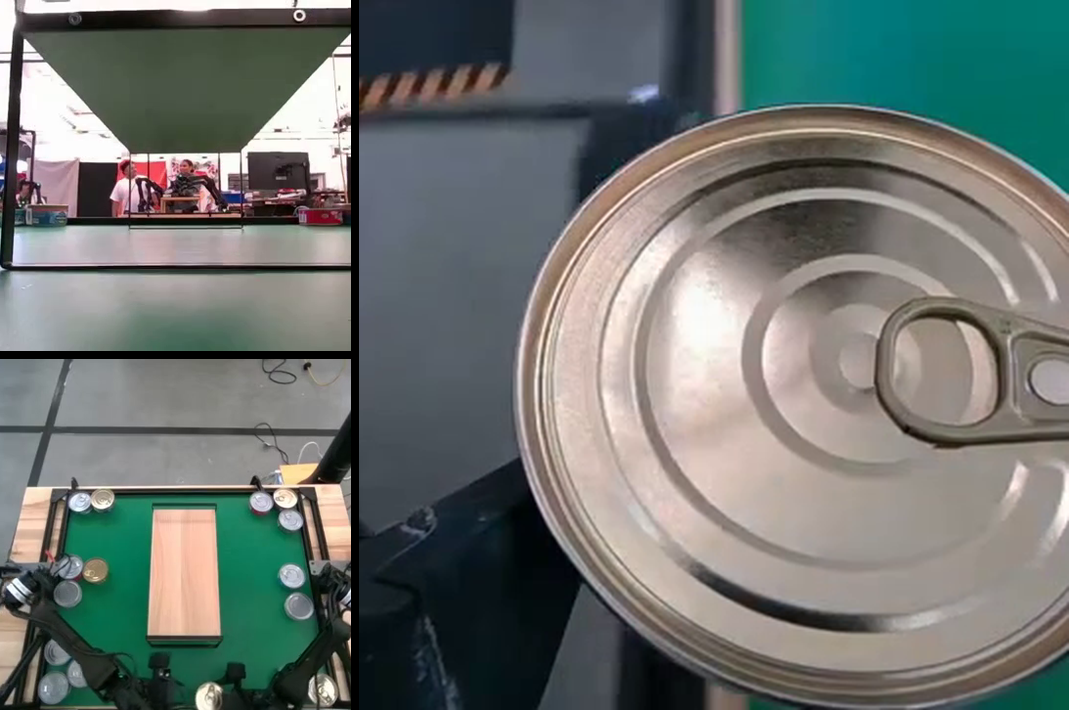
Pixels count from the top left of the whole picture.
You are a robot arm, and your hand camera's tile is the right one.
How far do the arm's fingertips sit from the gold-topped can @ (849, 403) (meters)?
0.030m from the fingertips.
